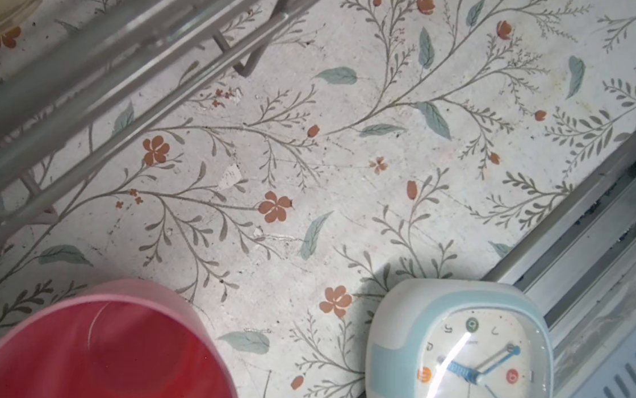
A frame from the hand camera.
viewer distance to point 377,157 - 24.8 cm.
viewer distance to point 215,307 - 20.5 cm.
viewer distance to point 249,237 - 21.6 cm.
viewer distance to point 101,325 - 18.1 cm.
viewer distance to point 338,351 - 23.1 cm.
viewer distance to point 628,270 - 31.1 cm.
